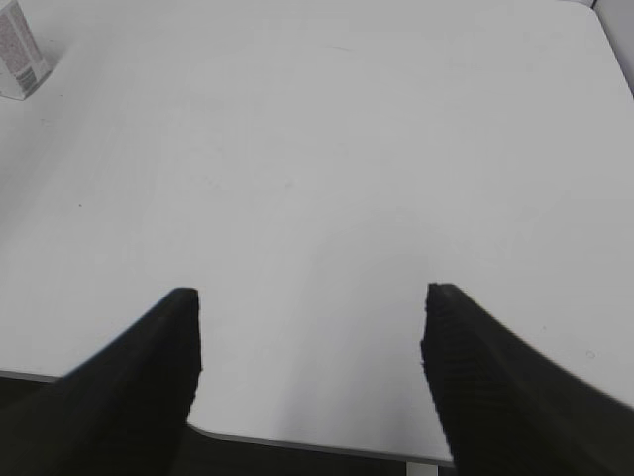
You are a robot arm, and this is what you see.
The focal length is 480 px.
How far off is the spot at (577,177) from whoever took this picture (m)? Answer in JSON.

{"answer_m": 0.470}

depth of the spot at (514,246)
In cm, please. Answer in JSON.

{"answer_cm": 41.8}

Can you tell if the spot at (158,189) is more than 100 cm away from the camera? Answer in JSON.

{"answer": false}

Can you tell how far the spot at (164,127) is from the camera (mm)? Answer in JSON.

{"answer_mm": 490}

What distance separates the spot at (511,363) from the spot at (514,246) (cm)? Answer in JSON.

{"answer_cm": 36.2}

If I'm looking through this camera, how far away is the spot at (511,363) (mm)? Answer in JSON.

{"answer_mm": 83}

